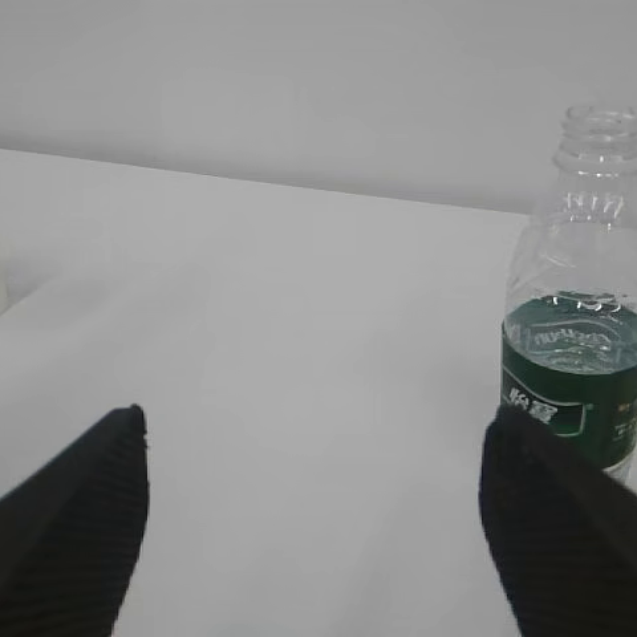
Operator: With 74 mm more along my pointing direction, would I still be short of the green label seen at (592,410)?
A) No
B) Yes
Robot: B
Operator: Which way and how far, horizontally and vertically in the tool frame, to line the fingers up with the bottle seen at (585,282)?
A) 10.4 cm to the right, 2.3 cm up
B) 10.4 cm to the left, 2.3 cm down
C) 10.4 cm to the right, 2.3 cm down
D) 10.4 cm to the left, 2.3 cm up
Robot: C
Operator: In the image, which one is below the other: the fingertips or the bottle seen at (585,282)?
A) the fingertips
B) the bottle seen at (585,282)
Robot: A
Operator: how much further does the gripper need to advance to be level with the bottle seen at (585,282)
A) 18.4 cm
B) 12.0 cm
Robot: B
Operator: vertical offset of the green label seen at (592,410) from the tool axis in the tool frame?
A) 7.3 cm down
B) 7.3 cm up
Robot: A
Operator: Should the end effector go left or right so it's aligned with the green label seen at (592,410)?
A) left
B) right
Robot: B
